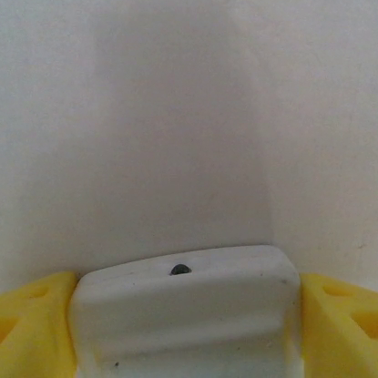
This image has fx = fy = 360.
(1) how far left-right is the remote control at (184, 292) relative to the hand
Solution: 0.1 cm to the left, roughly.
